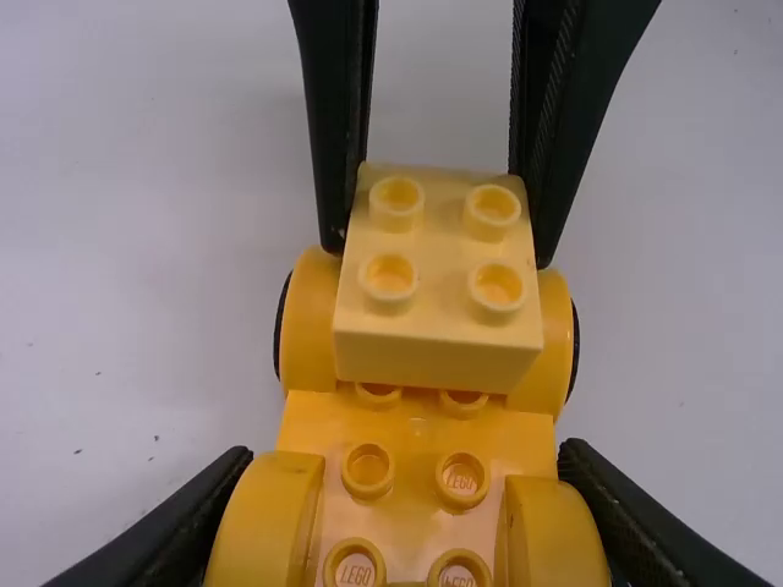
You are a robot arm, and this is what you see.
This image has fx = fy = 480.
measured fingertip distance to the pale yellow block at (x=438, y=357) - 3 centimetres.
